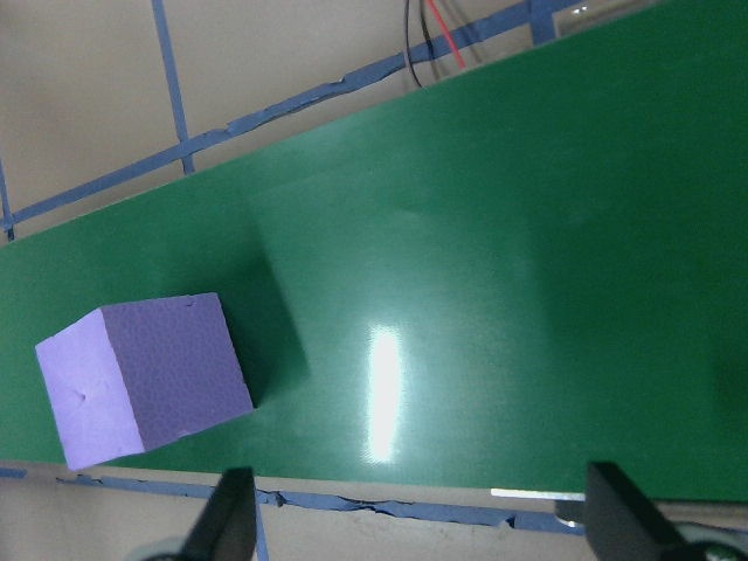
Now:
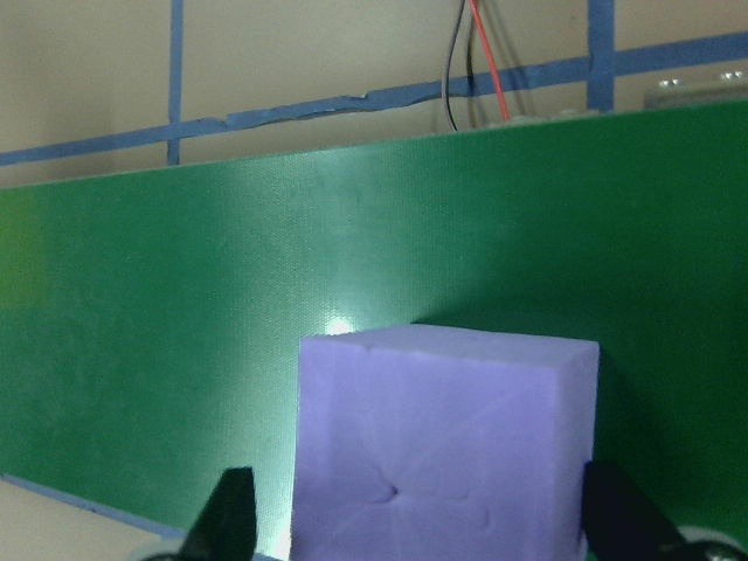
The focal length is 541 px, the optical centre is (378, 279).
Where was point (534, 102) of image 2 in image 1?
[488, 52]
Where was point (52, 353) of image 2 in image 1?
hidden
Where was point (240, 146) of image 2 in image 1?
[244, 149]
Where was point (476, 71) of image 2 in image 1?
[432, 36]
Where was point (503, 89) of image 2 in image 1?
[458, 46]
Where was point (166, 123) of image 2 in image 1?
[177, 143]
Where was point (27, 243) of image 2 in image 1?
[84, 269]
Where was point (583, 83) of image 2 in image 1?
[527, 25]
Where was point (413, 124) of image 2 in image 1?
[388, 95]
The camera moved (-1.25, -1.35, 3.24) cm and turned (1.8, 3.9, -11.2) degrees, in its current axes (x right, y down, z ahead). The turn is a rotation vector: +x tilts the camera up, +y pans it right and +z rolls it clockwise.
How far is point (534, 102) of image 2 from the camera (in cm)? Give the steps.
Same point in image 1: (488, 52)
Lens distortion: small
With the camera's turn undone = (488, 52) rotated by (-1.8, -3.9, 11.2) degrees = (488, 96)
Disparity in x = 488 - 534 = -46 px
Pixels from centre = 488 - 378 = 110 px
Depth = (focal length * move right - pixels from centre * move ahead) / disparity = (541 * (-1.25) - 110 * 3.24) / (-46) = (-676.25 - 356.4) / (-46) = -1032.65 / (-46) = 22.4 cm
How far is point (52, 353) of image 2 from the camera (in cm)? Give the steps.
Same point in image 1: hidden, so can't triangulate
Depth ~ 26.2 cm
